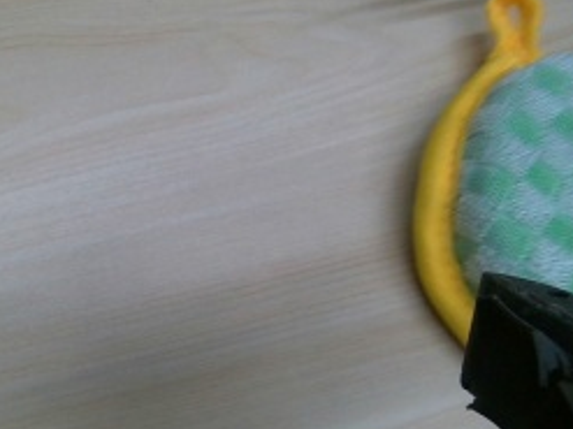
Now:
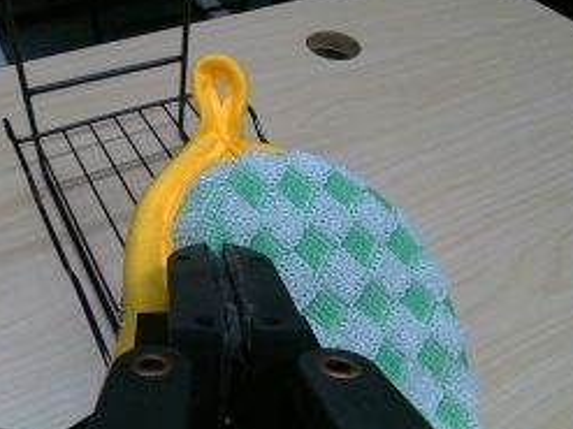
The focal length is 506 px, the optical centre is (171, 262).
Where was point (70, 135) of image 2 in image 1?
out of view
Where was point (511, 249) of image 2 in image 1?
out of view
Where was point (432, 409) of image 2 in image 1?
out of view
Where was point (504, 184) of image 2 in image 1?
out of view
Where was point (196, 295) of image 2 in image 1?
on the gripper
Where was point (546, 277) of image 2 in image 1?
out of view
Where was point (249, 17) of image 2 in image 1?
out of view
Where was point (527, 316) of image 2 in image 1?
out of view
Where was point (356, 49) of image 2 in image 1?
out of view
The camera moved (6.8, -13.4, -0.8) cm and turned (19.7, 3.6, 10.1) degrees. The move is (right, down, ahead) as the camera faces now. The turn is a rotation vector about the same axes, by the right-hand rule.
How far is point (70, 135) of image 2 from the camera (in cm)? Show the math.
Same point in image 1: out of view, so can't triangulate
Depth by eye ≈ 37.0 cm
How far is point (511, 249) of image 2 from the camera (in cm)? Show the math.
Same point in image 1: out of view, so can't triangulate
Depth by eye ≈ 31.8 cm
